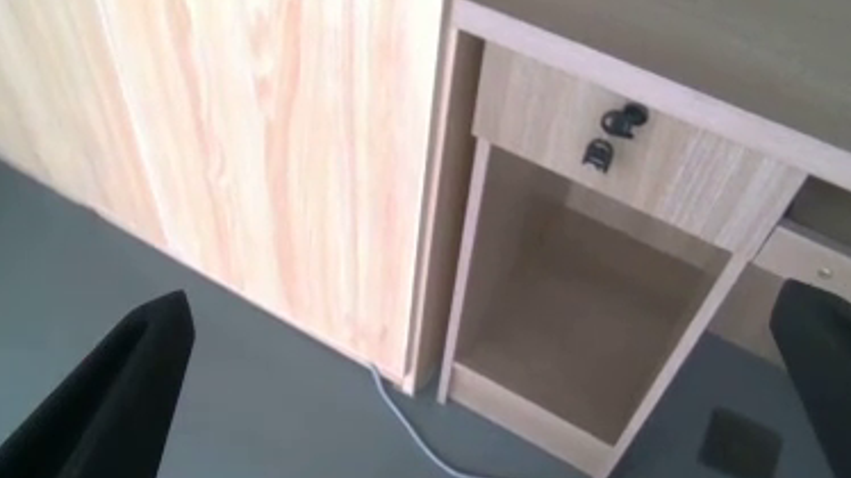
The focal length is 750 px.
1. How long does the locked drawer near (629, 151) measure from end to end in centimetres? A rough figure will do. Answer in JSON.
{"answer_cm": 27}
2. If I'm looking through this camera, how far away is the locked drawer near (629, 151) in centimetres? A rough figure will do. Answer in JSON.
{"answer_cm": 64}
